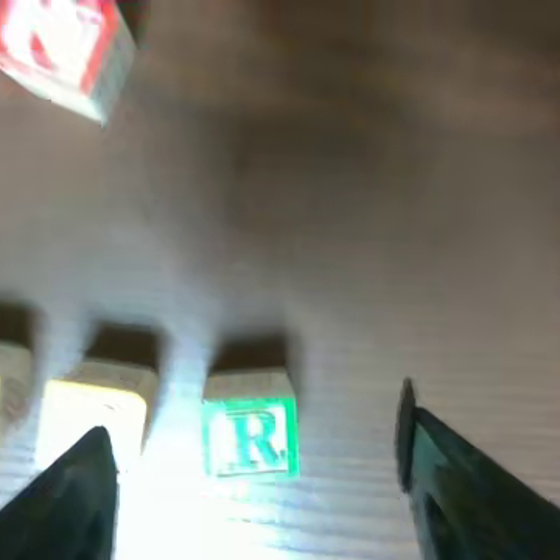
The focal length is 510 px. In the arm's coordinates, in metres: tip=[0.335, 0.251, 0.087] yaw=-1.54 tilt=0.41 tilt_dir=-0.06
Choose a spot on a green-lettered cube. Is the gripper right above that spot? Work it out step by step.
Green-lettered cube: at (248, 399)
Spot straight below the gripper: (237, 373)
Gap right in the picture: about 0.003 m
Gap up in the picture: about -0.005 m
Picture right, in the arm's axes = (cos(yaw), sin(yaw)) = (cos(-1.54), sin(-1.54)) = (0.031, -1.000)
Picture up, in the arm's axes = (-sin(yaw), cos(yaw)) = (1.000, 0.031)
Move = gap right * picture right + gap up * picture up = 0.003 * (0.031, -1.000) + (-0.005) * (1.000, 0.031) = (-0.005, -0.003) m
Goal = tip + move = (0.335, 0.251) + (-0.005, -0.003) = (0.330, 0.248) m
Distance to move = sqrt((-0.005)^2 + (-0.003)^2) = 0.006 m
Lined up (within 0.02 m)? 0.006 < 0.02, so yes
